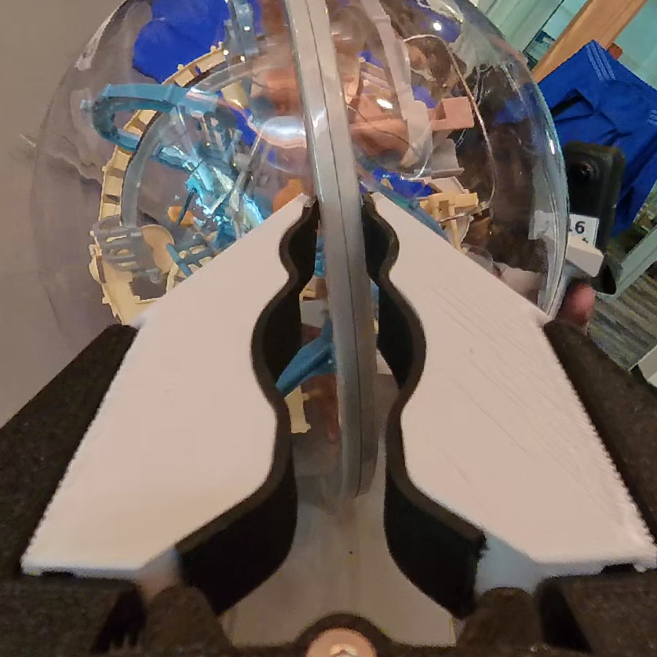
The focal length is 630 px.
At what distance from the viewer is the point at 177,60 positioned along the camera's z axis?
163 millimetres

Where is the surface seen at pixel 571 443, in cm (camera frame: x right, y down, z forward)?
(3.0, 1.3, 7.7)

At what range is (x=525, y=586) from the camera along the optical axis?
0.066 m

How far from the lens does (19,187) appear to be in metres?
0.329

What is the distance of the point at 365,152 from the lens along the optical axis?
15.4 centimetres

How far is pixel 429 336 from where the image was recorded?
3.69 inches

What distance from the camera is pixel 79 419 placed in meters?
0.082

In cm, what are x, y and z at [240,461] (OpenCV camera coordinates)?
(-1.0, 1.5, 7.6)

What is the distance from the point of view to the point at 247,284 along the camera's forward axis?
104 millimetres

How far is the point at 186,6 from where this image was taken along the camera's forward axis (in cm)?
16.6

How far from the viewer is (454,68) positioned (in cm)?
16.7

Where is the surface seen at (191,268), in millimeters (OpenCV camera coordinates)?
(-35, -17, 163)
